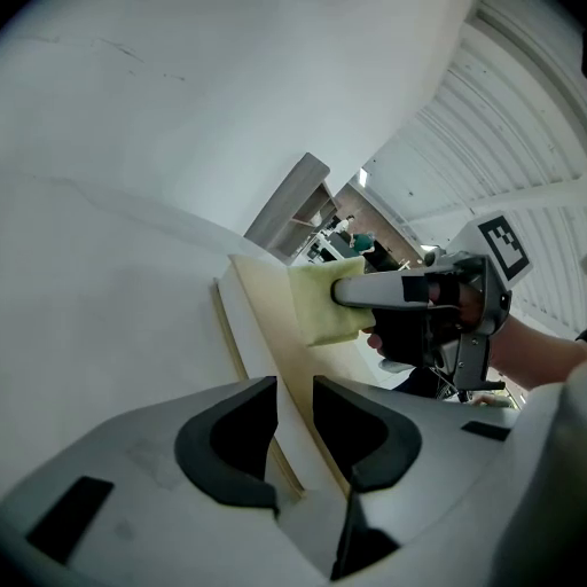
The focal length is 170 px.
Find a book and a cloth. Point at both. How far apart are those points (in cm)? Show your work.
Book: pixel (264, 302), depth: about 15.9 cm
Cloth: pixel (323, 302), depth: about 15.3 cm
Difference in the image plane: about 5.4 cm
Depth difference = 15.9 - 15.3 = 0.6 cm
Straight-line distance = sqrt(difference in the image plane^2 + depth difference^2) = sqrt(5.4^2 + 0.6^2) = 5.4 cm
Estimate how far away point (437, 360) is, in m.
0.124
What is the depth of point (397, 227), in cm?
377.6
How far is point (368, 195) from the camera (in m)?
3.759
